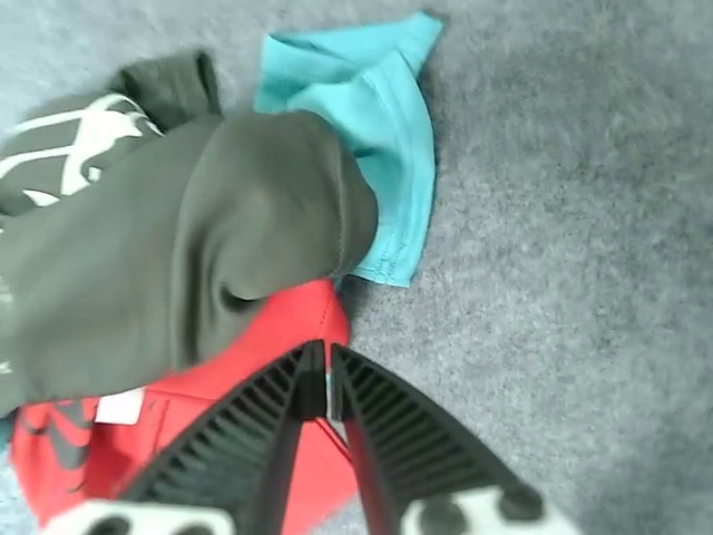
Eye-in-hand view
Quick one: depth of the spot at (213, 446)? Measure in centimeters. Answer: 9.2cm
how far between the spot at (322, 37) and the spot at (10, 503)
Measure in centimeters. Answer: 34.5cm
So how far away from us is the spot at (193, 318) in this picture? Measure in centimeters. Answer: 19.0cm
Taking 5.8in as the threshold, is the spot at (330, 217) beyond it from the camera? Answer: yep
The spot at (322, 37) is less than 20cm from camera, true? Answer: nope
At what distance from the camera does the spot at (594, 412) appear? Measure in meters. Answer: 0.251m
